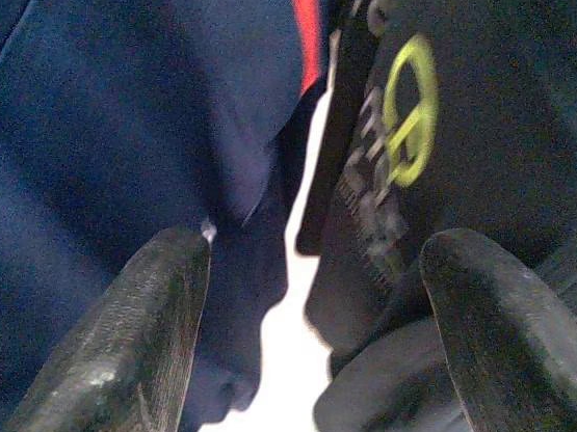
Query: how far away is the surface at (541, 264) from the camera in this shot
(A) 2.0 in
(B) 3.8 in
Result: B
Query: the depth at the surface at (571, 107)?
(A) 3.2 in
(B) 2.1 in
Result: A
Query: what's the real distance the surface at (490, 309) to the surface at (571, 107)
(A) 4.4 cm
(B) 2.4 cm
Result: A
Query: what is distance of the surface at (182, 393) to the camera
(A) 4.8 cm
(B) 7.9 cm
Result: B
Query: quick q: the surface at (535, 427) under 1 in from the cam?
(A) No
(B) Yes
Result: A
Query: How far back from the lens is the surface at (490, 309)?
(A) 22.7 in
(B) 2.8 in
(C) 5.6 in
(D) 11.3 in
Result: B
